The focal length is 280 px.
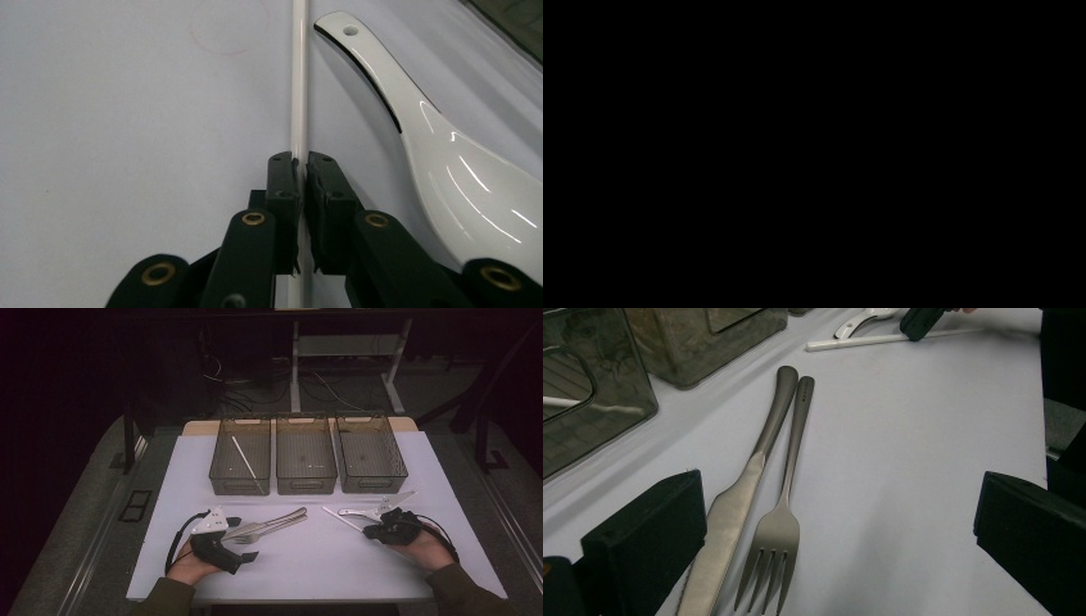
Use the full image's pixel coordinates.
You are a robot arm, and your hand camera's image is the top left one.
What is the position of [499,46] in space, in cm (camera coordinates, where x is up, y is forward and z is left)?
(4.8, 12.5, -10.4)

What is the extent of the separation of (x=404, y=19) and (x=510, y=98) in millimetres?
57

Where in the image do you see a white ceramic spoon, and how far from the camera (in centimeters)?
(447, 167), 8.0 centimeters

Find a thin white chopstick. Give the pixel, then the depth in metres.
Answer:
[297, 77], 0.124 metres

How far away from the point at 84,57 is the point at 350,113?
0.13 meters

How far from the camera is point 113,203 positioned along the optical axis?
111mm

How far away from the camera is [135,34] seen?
0.14 meters

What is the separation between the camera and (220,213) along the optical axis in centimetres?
10.8

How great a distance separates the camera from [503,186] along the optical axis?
0.08m

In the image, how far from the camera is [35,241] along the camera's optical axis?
10.8cm

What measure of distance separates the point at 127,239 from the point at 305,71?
101 millimetres

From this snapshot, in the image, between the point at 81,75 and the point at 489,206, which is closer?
the point at 489,206

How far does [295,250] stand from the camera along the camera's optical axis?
0.07m

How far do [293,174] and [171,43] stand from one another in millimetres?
95

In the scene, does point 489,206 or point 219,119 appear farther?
point 219,119

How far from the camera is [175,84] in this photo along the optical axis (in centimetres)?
12.7

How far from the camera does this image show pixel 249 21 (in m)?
0.14

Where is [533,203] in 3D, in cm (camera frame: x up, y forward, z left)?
(-1.3, 7.5, -7.1)
